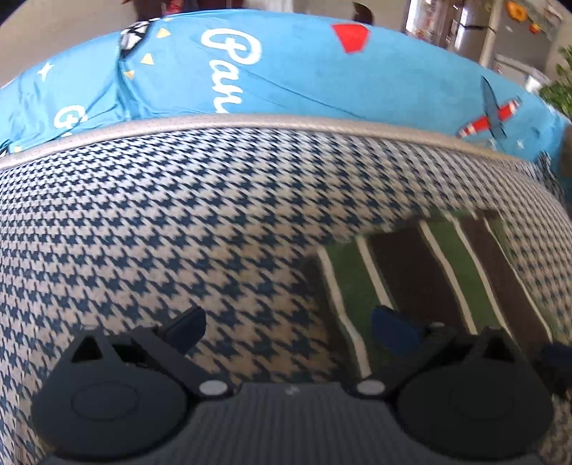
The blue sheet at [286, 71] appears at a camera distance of 0.320 m.
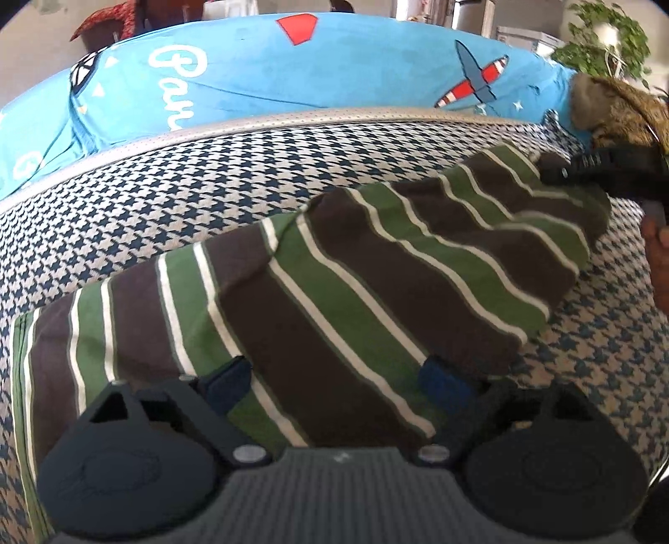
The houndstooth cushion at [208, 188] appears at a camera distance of 0.264 m.
